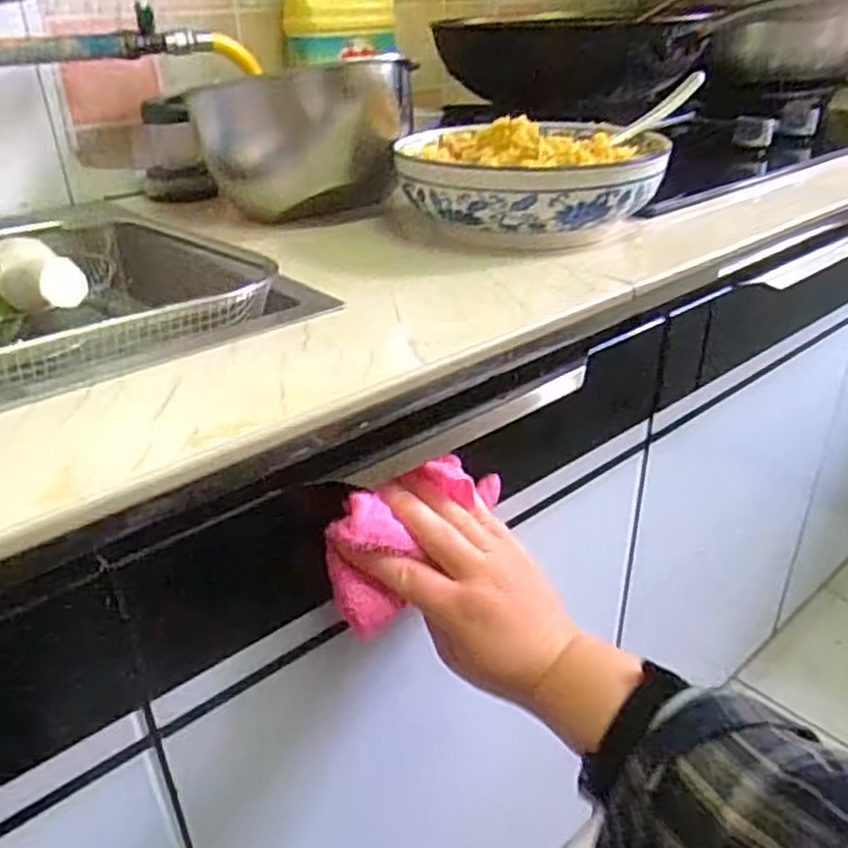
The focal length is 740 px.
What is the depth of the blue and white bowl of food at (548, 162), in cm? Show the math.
Edges: (394, 154), (703, 84)
True span ≈ 27.1 cm
Span in pixels = √((703 − 394)² + (154 − 84)²) = 317 px
Distance = focal length × true span / span in pixels = 740 × 27.1 / 317 = 63.3 cm
